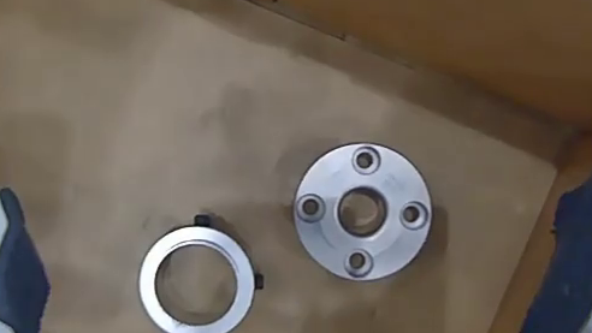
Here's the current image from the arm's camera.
For my lab report, what is the width of the round grey metal flange seen at [360, 208]? Reply in plain English.
The real-world width of the round grey metal flange seen at [360, 208] is close to 5.7cm.
Give the depth of the round grey metal flange seen at [360, 208] relative to the camera. Reply in plain English.
From the viewpoint of this photo, the round grey metal flange seen at [360, 208] is 24.3cm away.
